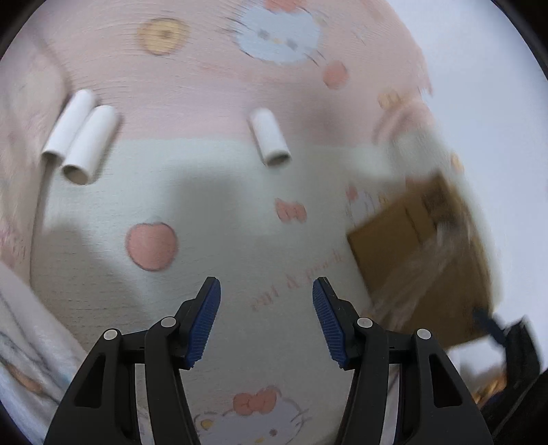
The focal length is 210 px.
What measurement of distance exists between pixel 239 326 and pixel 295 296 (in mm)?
81

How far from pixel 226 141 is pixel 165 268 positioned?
8.42 inches

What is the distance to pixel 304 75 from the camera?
328 mm

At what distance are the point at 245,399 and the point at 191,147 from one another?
321 mm

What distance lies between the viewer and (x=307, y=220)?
31.6cm

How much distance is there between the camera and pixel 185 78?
0.25m

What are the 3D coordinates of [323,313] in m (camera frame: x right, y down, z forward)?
(0.026, 0.042, 0.095)

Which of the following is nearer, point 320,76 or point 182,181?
point 182,181

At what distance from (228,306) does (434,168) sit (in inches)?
21.85

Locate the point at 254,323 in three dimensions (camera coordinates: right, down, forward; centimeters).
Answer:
(-1.7, 10.3, 20.9)

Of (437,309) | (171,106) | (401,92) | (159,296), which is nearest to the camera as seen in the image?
(159,296)

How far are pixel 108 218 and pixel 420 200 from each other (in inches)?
14.75

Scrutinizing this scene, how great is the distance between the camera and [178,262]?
0.654ft

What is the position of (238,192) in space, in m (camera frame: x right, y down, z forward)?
(-0.044, -0.047, 0.275)

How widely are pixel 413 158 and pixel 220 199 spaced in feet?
1.67

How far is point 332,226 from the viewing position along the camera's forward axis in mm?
340

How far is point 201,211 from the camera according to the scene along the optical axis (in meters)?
0.24

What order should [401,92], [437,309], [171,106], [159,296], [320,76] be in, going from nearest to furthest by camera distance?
[159,296] → [437,309] → [171,106] → [320,76] → [401,92]

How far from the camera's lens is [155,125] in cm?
25.0

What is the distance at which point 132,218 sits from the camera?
0.19m

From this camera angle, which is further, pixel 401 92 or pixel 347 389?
pixel 401 92

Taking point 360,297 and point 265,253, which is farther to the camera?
point 360,297

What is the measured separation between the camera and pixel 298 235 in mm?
293
